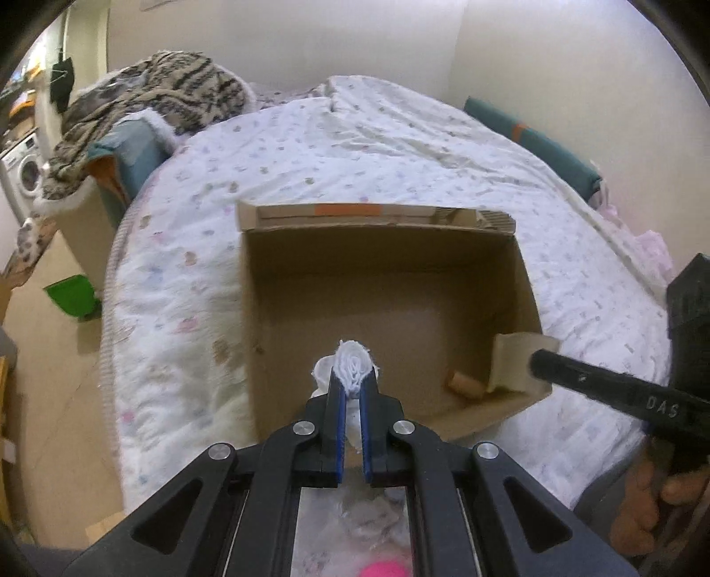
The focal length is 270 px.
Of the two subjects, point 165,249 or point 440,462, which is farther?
point 165,249

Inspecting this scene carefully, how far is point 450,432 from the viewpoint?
20.0 centimetres

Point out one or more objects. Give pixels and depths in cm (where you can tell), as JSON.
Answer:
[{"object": "pink toy", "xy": [384, 569]}, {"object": "white cloth", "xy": [353, 366], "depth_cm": 11.5}, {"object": "small tan roll", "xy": [466, 382], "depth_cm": 29.6}, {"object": "open cardboard box", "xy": [386, 249], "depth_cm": 26.5}, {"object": "bed", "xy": [355, 146], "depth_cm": 70.2}]

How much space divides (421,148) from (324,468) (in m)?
0.936

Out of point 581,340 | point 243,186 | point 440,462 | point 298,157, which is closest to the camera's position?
point 440,462

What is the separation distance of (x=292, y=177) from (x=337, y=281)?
36.3 cm

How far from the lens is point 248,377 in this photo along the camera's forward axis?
169 mm

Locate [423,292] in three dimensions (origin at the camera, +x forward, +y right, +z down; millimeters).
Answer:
(334, 90, -12)

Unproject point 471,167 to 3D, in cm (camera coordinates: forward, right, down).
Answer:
(75.0, 38.8, -43.4)

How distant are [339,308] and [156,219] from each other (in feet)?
1.043

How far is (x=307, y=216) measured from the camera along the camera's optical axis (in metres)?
0.379

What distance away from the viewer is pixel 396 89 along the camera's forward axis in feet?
3.321

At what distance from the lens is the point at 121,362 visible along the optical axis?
0.764 feet

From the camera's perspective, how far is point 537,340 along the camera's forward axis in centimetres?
15.7

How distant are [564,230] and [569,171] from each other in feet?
1.523

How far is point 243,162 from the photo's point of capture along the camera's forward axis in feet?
1.726

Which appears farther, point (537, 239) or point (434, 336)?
point (537, 239)

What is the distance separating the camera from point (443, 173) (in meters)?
0.702
